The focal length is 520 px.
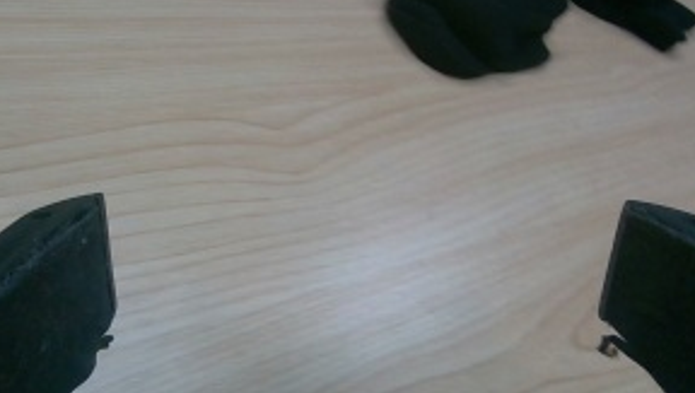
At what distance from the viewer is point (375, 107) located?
0.761 ft

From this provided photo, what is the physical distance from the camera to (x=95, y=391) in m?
0.119

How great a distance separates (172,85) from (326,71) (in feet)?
0.237

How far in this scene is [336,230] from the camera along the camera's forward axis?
0.578 feet

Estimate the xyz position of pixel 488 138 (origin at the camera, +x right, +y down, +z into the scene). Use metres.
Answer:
(0.062, -0.026, 0.238)

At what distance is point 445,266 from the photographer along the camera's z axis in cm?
17.8

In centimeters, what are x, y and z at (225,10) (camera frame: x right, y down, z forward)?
(-6.1, -9.3, 25.7)

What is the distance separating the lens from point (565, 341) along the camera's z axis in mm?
169

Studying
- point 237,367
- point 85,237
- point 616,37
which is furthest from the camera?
point 616,37

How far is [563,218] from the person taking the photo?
212 millimetres

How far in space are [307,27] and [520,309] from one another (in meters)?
0.172

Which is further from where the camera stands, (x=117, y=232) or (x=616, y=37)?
(x=616, y=37)

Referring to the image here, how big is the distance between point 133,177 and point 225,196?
0.031 metres

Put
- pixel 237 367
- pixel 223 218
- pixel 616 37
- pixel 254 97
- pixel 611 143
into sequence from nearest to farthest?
pixel 237 367
pixel 223 218
pixel 254 97
pixel 611 143
pixel 616 37

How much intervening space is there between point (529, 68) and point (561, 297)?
155 mm

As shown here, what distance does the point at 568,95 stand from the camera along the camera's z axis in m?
0.285

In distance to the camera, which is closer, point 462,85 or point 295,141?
point 295,141

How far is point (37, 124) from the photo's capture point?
0.172m

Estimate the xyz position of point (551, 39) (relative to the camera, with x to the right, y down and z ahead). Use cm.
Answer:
(12.4, -9.6, 33.0)

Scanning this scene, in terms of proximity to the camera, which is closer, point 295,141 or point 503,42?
point 295,141

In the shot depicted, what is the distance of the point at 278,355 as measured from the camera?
0.139m

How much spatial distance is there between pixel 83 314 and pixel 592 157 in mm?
232
